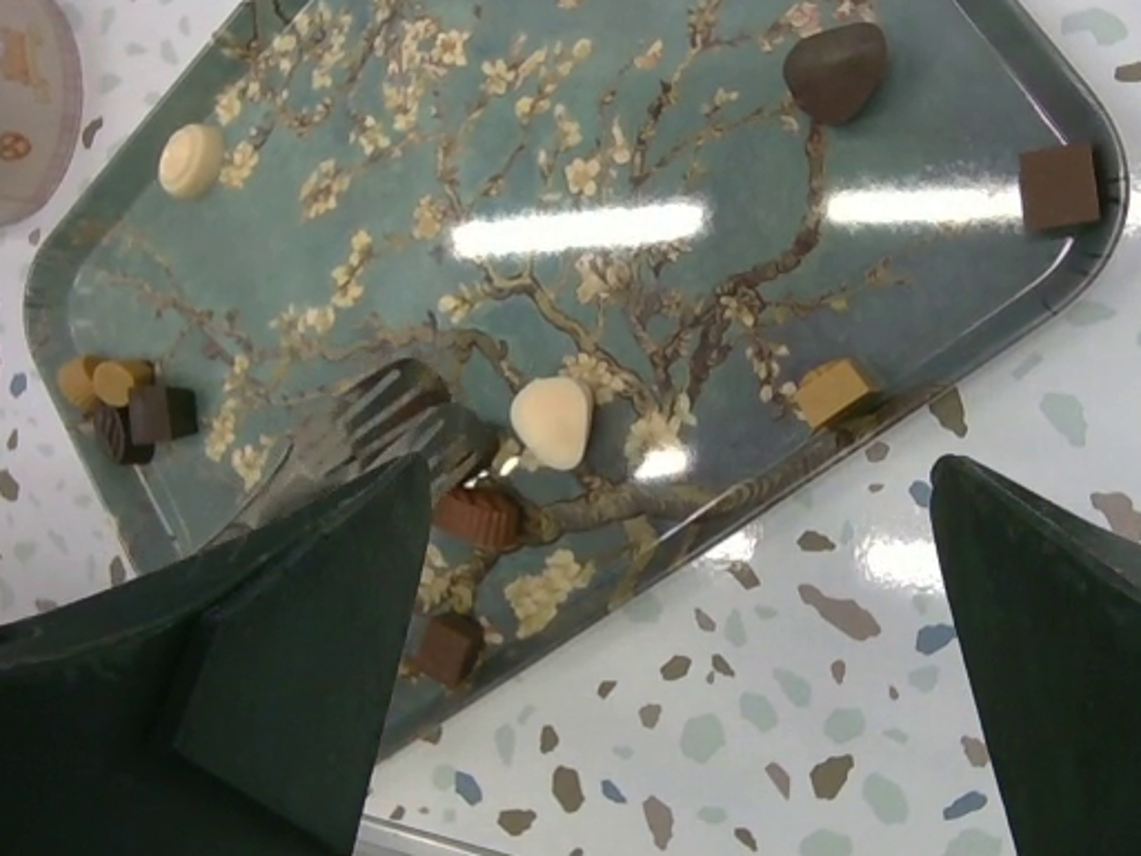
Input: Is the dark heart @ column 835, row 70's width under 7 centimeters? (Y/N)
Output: Y
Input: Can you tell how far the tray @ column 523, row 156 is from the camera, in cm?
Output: 34.4 centimeters
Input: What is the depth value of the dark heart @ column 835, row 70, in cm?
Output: 27.4 centimeters
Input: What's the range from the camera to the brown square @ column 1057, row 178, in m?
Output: 0.259 meters
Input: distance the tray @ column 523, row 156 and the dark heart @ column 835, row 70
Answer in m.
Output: 0.131 meters
